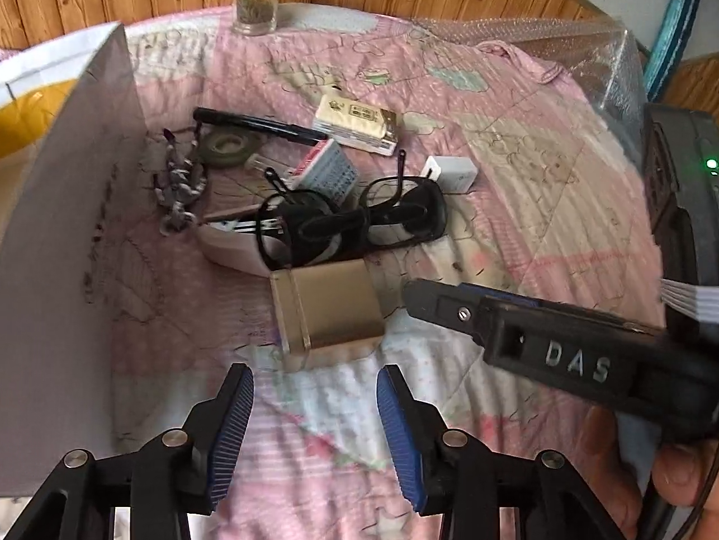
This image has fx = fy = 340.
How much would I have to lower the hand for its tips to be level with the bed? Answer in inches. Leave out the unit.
2.7
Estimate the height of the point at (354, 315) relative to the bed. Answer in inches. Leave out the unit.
1.7
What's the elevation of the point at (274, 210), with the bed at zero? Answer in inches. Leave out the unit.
1.3
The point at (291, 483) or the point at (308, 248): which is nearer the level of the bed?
point at (291, 483)
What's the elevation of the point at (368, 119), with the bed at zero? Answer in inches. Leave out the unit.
1.0
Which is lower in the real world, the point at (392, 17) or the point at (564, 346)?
point at (392, 17)
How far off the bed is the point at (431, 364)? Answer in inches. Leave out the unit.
0.0
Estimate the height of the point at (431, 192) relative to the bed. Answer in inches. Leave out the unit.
1.2
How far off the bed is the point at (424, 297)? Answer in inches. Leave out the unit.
2.6
